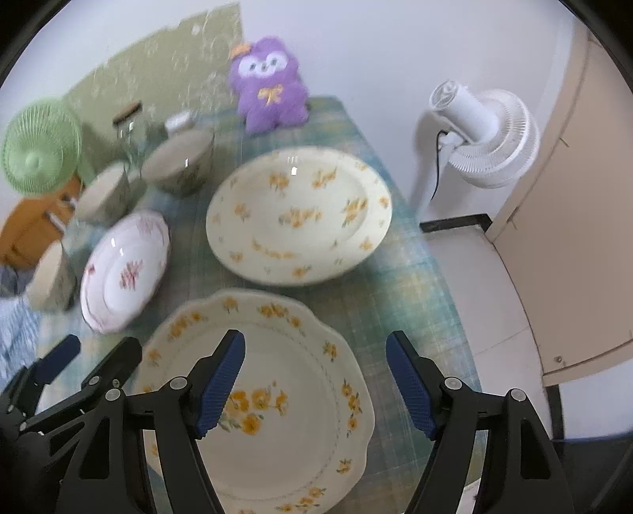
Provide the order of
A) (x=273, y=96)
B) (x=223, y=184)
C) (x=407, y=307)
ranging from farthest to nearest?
(x=273, y=96)
(x=223, y=184)
(x=407, y=307)

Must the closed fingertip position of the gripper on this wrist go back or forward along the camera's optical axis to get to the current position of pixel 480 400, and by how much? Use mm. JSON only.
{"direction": "back", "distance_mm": 65}

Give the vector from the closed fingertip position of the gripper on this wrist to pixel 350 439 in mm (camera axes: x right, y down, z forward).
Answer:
(25, 89, 19)

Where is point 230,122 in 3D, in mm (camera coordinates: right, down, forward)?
(-182, -320, 434)

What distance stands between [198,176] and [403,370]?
325 millimetres

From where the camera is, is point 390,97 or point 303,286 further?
point 390,97

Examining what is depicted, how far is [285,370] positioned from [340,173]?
232 mm

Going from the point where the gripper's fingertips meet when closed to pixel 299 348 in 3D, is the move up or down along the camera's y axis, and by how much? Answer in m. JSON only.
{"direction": "down", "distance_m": 0.029}

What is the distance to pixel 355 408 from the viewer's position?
0.158m

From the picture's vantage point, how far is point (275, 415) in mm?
181

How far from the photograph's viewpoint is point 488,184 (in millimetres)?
438

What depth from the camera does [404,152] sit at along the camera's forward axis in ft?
2.190

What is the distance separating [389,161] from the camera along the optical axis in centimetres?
69.2

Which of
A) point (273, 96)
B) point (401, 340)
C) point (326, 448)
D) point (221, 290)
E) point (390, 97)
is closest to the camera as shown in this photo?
point (401, 340)

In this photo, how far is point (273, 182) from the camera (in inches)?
11.76

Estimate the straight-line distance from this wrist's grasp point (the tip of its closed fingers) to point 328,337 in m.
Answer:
0.054

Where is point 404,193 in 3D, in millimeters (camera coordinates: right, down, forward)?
(333, -287, 839)

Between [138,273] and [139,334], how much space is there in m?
0.083

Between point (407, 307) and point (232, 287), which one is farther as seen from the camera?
point (232, 287)

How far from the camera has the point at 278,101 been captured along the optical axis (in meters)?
0.348

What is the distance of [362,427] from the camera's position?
0.479 ft

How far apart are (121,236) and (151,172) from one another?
10.4cm

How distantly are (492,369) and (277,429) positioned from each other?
1.045 m

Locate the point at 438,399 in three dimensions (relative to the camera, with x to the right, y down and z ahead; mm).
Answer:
(42, 44, 67)

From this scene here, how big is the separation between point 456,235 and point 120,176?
1.332 m

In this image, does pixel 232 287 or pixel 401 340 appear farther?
pixel 232 287

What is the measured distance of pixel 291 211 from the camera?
285 millimetres
